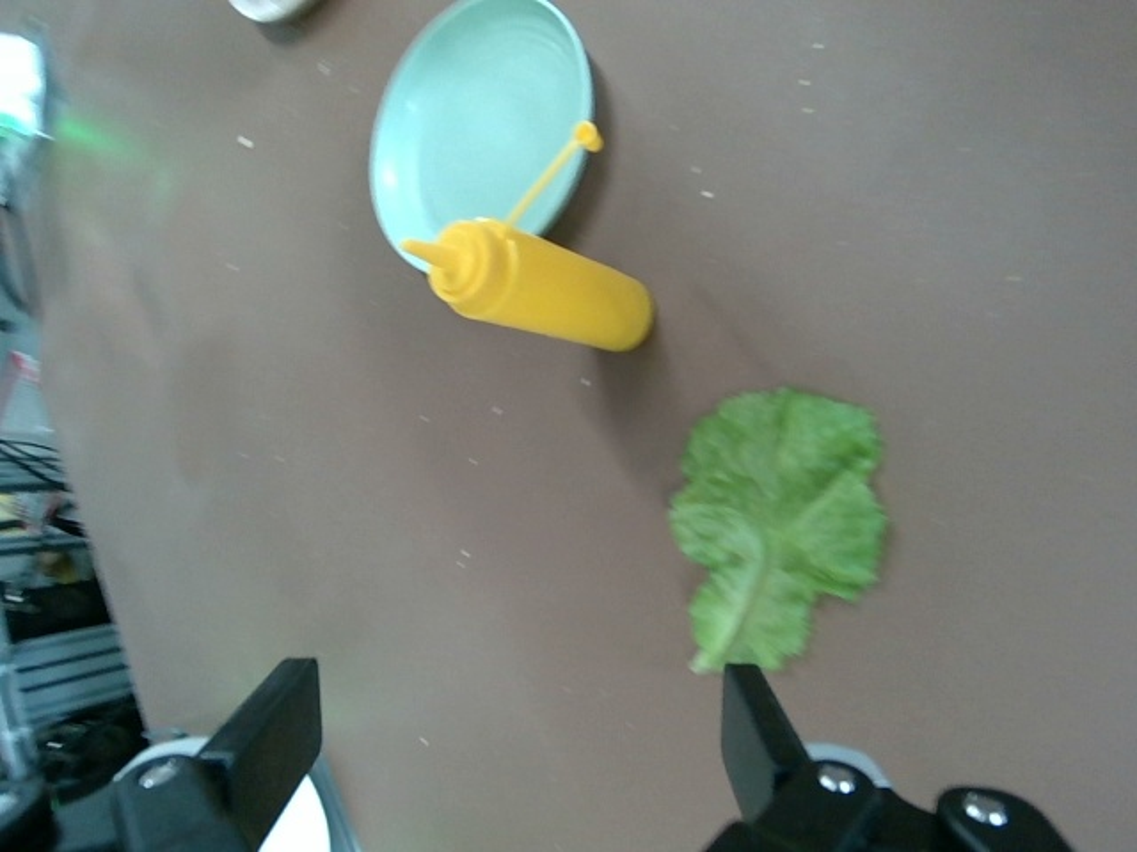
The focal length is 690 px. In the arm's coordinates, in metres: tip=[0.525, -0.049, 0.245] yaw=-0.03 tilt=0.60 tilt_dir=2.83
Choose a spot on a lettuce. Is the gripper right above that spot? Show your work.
Lettuce: pixel (775, 510)
Spot straight below the gripper: (798, 554)
Gap right in the picture ~ -0.012 m
Gap up in the picture ~ 0.023 m
Picture right, in the arm's axes = (cos(yaw), sin(yaw)) = (cos(-0.03), sin(-0.03)) = (1.000, -0.030)
Picture up, in the arm's axes = (-sin(yaw), cos(yaw)) = (0.030, 1.000)
Move = gap right * picture right + gap up * picture up = -0.012 * (1.000, -0.030) + 0.023 * (0.030, 1.000) = (-0.011, 0.023) m
Goal = tip + move = (0.525, -0.049) + (-0.011, 0.023) = (0.514, -0.026) m
Length of the move = sqrt((-0.011)**2 + 0.023**2) = 0.025 m
Lined up (within 0.02 m)? 0.025 >= 0.02, so no
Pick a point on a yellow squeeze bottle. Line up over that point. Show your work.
Yellow squeeze bottle: pixel (503, 276)
Spot straight below the gripper: (798, 554)
Gap right in the picture ~ -0.095 m
Gap up in the picture ~ 0.135 m
Picture right, in the arm's axes = (cos(yaw), sin(yaw)) = (cos(-0.03), sin(-0.03)) = (1.000, -0.030)
Picture up, in the arm's axes = (-sin(yaw), cos(yaw)) = (0.030, 1.000)
Move = gap right * picture right + gap up * picture up = -0.095 * (1.000, -0.030) + 0.135 * (0.030, 1.000) = (-0.091, 0.138) m
Goal = tip + move = (0.525, -0.049) + (-0.091, 0.138) = (0.434, 0.089) m
Length of the move = sqrt((-0.091)**2 + 0.138**2) = 0.165 m
Lined up already (within 0.02 m)? 0.165 >= 0.02, so no
